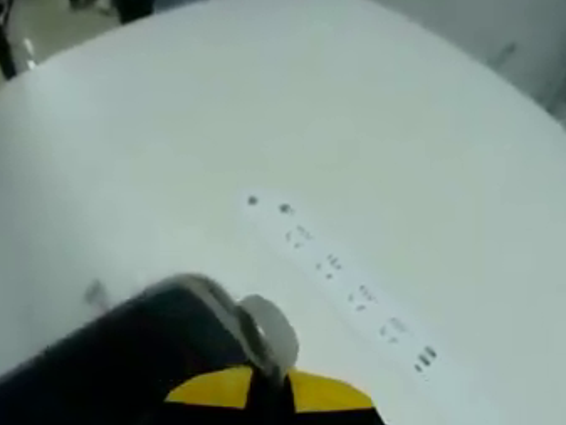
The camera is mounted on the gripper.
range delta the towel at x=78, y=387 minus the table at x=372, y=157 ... -19cm
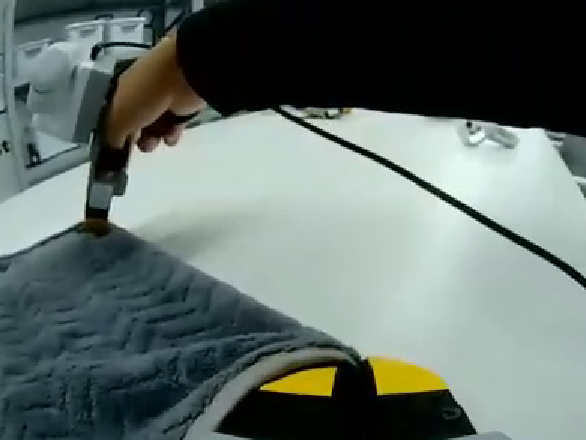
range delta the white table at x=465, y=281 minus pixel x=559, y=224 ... -4cm
